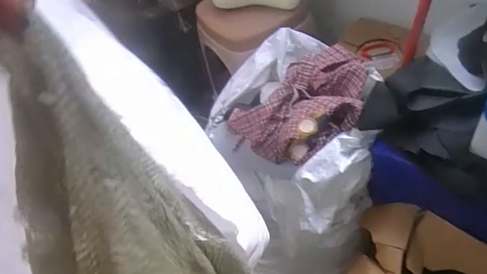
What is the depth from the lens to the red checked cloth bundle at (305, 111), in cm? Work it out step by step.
Edge pixels: (238, 143), (360, 58)
Physical size across the view ≈ 31.1 cm
Size in pixels = √((360 − 238)² + (143 − 58)²) = 149 px
Focal length ≈ 370 px
Depth = focal length × physical size ÷ size in pixels = 370 × 31.1 ÷ 149 = 77.2 cm
